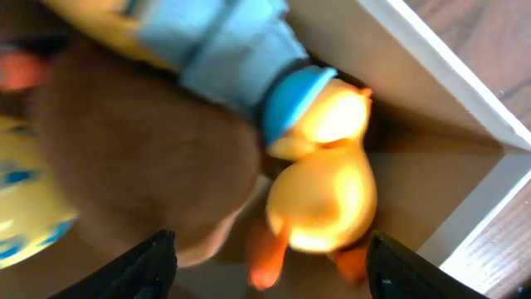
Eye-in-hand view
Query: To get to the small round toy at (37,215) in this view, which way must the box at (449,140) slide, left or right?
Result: left
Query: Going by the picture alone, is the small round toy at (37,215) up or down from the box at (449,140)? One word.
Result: down
